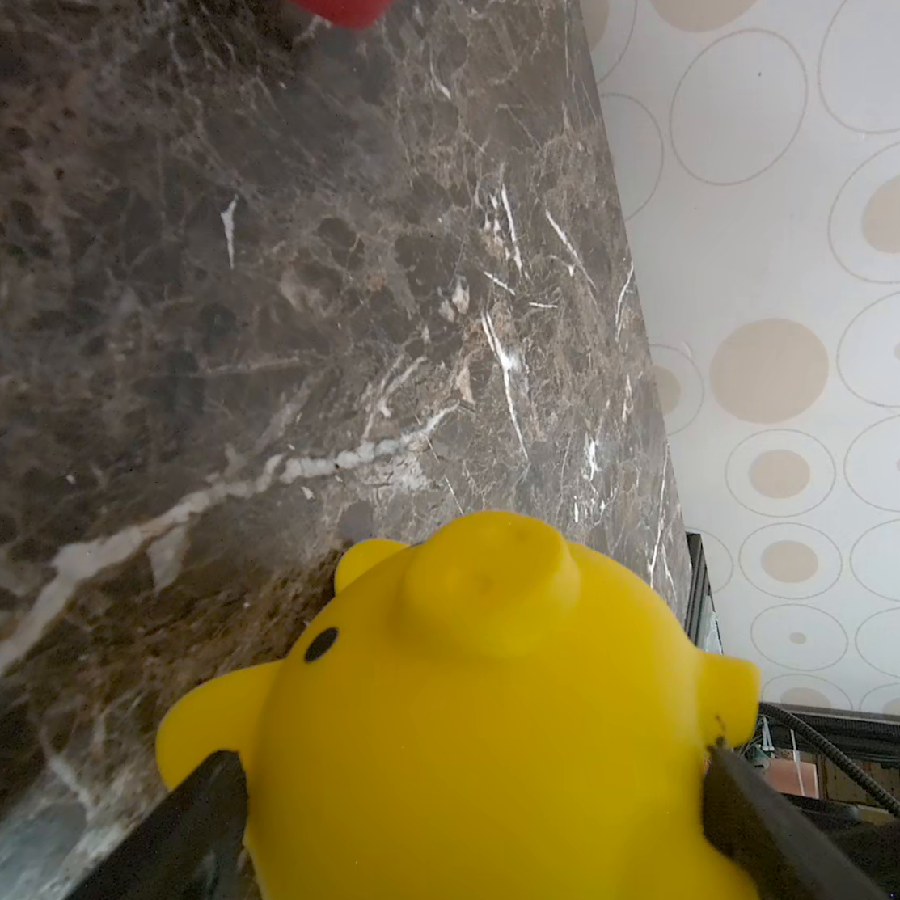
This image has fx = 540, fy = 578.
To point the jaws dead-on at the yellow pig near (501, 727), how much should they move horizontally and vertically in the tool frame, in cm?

right by 0 centimetres / up by 2 centimetres

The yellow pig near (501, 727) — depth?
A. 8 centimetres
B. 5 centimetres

A

